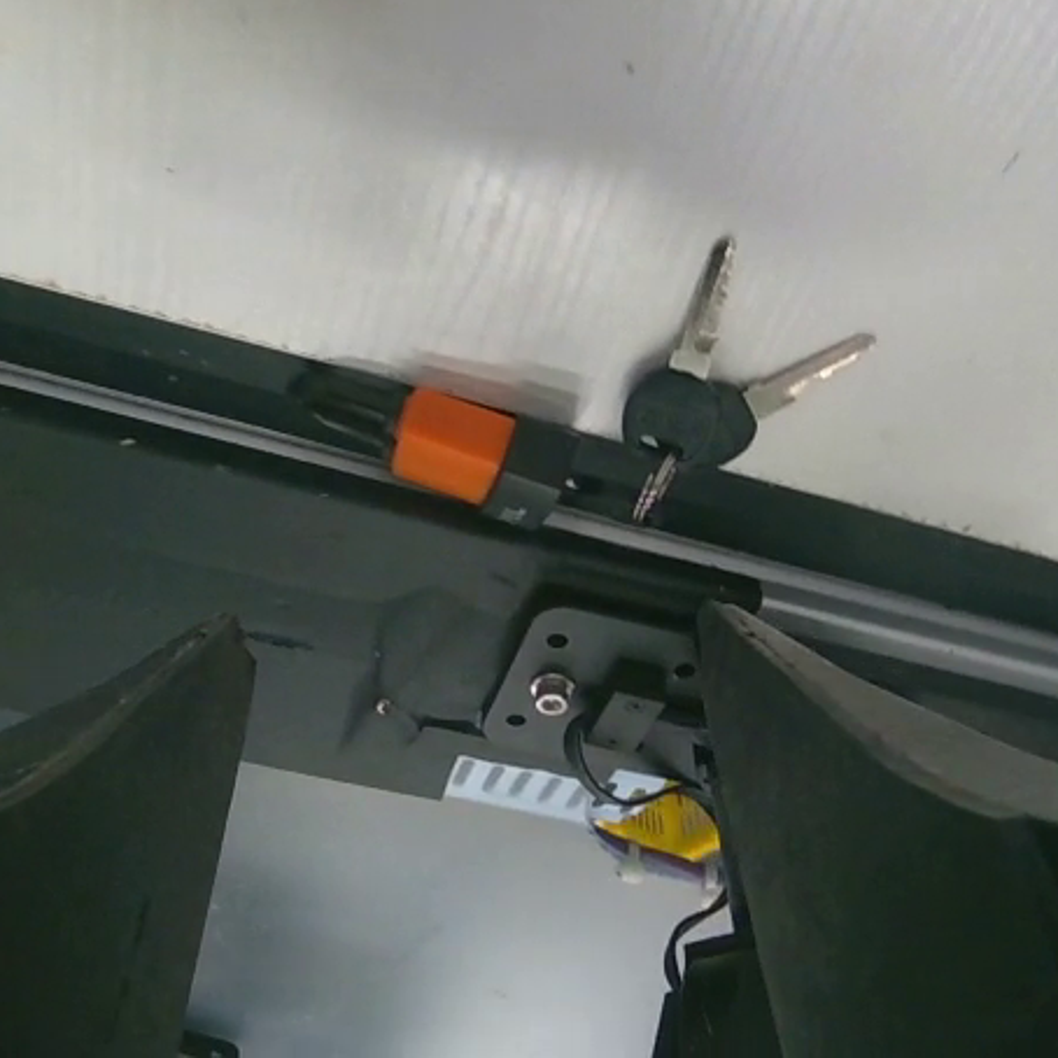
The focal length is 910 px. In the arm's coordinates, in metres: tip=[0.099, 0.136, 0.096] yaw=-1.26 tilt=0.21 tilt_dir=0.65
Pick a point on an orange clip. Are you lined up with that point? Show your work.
Orange clip: at (453, 446)
Where the gripper would land: (501, 357)
Offset right in the picture ≈ -0.010 m
Offset up in the picture ≈ -0.016 m
Picture right, in the arm's axes = (cos(yaw), sin(yaw)) = (cos(-1.26), sin(-1.26)) = (0.306, -0.952)
Picture up, in the arm's axes = (-sin(yaw), cos(yaw)) = (0.952, 0.306)
Move = offset right × picture right + offset up × picture up = -0.010 × (0.306, -0.952) + (-0.016) × (0.952, 0.306) = (-0.018, 0.005) m
New position = tip + move = (0.099, 0.136) + (-0.018, 0.005) = (0.081, 0.141) m
Length of the move = √((-0.018)² + 0.005²) = 0.019 m
Lined up (within 0.02 m)? 0.019 < 0.02, so yes
